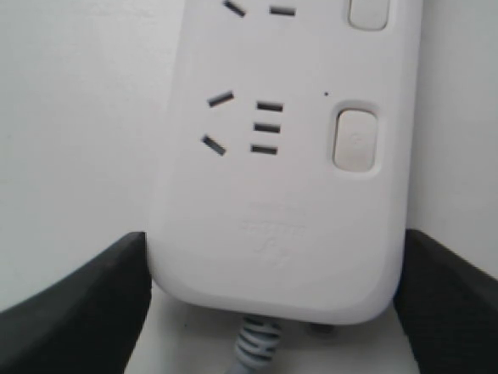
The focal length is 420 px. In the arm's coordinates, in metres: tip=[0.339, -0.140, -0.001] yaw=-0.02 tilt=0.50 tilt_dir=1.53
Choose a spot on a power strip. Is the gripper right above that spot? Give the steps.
Power strip: pixel (277, 221)
Spot straight below the gripper: (275, 277)
Error right in the picture ≈ 0.001 m
Error up in the picture ≈ 0.016 m
Picture right, in the arm's axes = (cos(yaw), sin(yaw)) = (cos(-0.02), sin(-0.02)) = (1.000, -0.020)
Picture up, in the arm's axes = (-sin(yaw), cos(yaw)) = (0.020, 1.000)
Move = error right * picture right + error up * picture up = 0.001 * (1.000, -0.020) + 0.016 * (0.020, 1.000) = (0.001, 0.016) m
Goal = tip + move = (0.339, -0.140) + (0.001, 0.016) = (0.340, -0.124) m
Distance to move = sqrt(0.001^2 + 0.016^2) = 0.016 m
Lined up (within 0.02 m)? 0.016 < 0.02, so yes
